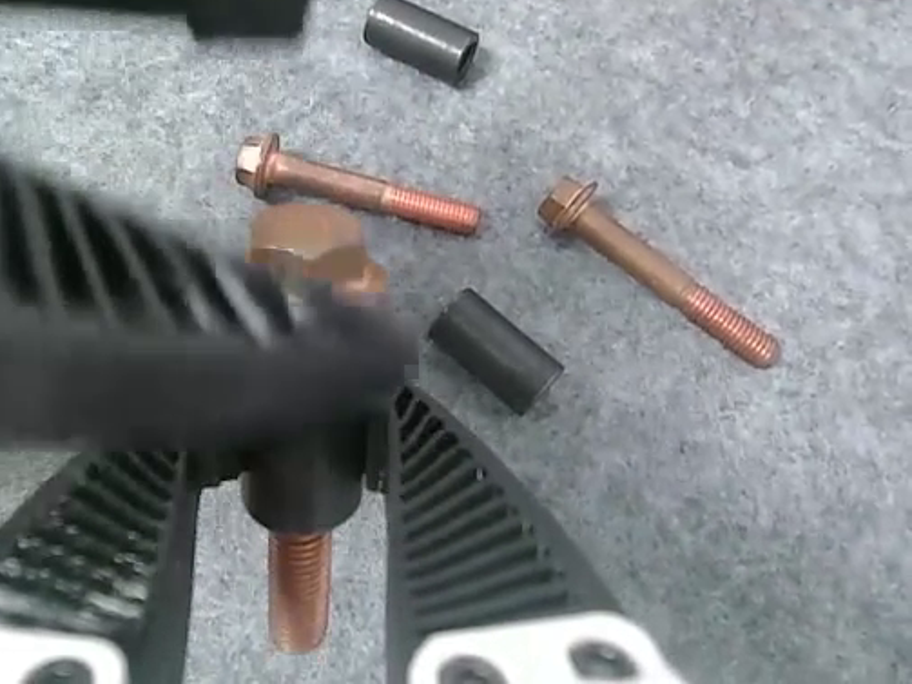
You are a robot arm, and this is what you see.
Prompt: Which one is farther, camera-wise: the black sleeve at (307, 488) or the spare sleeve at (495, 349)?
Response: the spare sleeve

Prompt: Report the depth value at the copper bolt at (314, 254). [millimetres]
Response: 93 mm

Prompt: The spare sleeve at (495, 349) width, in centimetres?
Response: 1.8 cm

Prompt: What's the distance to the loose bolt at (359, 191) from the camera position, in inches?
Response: 9.6 in

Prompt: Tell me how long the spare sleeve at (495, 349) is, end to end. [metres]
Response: 0.034 m

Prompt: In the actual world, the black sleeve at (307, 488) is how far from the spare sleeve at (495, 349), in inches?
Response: 4.4 in

